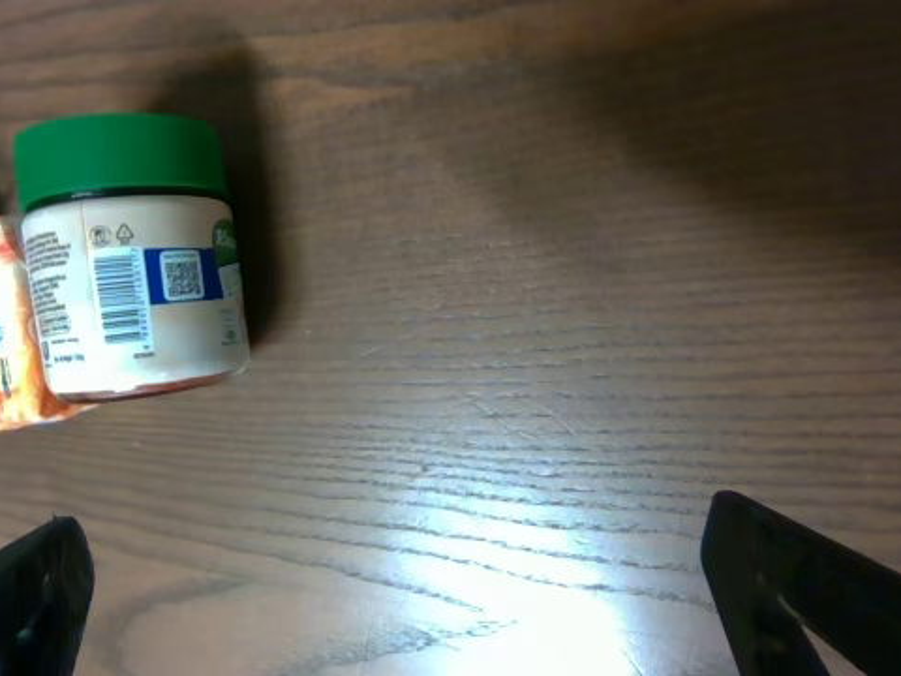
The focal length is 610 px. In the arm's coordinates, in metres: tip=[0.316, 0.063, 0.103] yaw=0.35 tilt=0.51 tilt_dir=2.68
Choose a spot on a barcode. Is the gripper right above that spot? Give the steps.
Barcode: at (117, 269)
Where the gripper would land: (509, 418)
Offset right in the image ≈ -0.103 m
Offset up in the image ≈ 0.048 m
Image right, in the arm's axes = (cos(yaw), sin(yaw)) = (cos(0.35), sin(0.35)) = (0.939, 0.343)
Image up, in the arm's axes = (-sin(yaw), cos(yaw)) = (-0.343, 0.939)
Move = offset right × image right + offset up × image up = -0.103 × (0.939, 0.343) + 0.048 × (-0.343, 0.939) = (-0.113, 0.010) m
Goal = tip + move = (0.316, 0.063) + (-0.113, 0.010) = (0.203, 0.073) m
Length of the move = √((-0.113)² + 0.010²) = 0.113 m
Lined up (within 0.02 m)? 0.113 ≥ 0.02, so no
